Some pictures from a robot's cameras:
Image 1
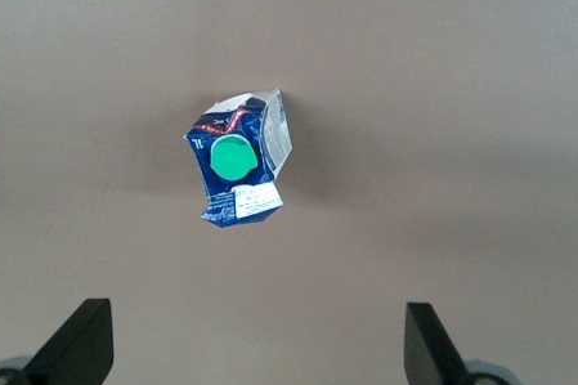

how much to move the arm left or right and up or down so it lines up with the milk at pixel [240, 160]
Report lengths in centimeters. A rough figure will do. left by 3 and up by 2
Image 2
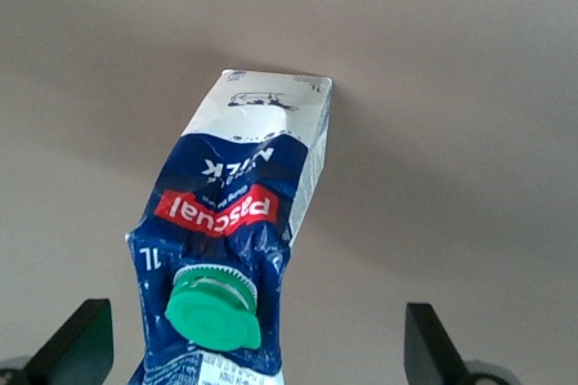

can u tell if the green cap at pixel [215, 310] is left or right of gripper left
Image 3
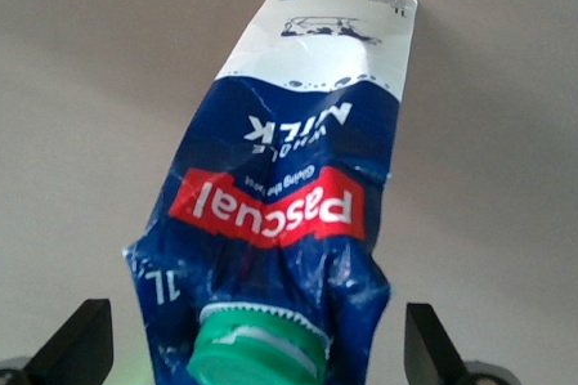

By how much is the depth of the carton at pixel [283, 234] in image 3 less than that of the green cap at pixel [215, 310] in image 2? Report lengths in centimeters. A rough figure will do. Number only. 5
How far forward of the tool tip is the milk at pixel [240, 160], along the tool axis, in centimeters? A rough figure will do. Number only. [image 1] 21
